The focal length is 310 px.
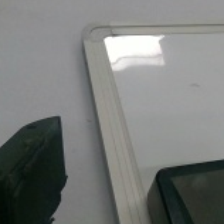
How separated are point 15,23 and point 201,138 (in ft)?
0.61

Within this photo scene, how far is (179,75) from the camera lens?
0.24m

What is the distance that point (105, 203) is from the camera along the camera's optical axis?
0.17m

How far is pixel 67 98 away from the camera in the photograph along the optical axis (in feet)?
0.73

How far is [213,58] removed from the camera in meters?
0.25

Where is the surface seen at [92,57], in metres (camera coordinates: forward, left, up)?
(0.236, 0.013, 0.040)

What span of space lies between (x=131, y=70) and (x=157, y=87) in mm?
25

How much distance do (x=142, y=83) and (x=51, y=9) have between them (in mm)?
126

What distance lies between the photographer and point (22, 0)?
0.30 metres

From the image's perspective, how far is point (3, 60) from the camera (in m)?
0.24

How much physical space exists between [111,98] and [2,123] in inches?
2.83

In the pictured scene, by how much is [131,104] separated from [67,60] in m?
0.07

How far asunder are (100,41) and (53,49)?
3.9 centimetres

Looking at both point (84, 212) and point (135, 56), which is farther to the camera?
point (135, 56)

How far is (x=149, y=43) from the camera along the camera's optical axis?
0.26 m

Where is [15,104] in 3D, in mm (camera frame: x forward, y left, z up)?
(216, 65, 5)

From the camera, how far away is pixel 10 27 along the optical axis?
0.897 ft

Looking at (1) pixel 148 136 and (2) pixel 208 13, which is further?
(2) pixel 208 13

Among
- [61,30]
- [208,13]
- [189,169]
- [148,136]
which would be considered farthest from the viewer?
[208,13]

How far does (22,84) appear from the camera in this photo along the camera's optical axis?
0.23 metres

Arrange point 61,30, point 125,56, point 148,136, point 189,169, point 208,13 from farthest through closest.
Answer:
point 208,13, point 61,30, point 125,56, point 148,136, point 189,169

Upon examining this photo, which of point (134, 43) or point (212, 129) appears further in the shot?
point (134, 43)

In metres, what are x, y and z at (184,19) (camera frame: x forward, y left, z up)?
(0.302, -0.072, 0.091)
